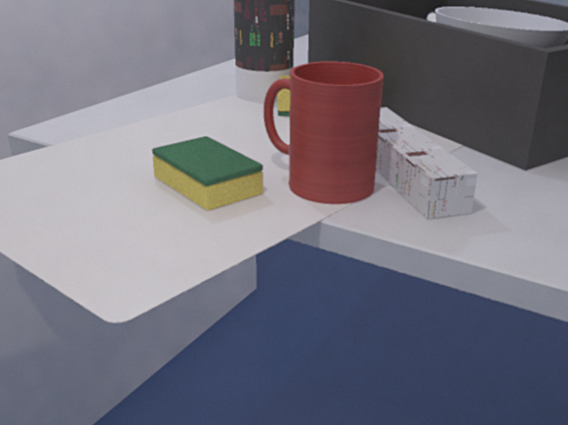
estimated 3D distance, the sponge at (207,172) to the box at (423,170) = 184 millimeters
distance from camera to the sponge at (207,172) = 578 millimeters
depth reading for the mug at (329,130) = 560 millimeters
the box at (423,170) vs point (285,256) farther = point (285,256)
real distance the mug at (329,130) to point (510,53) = 223 millimeters
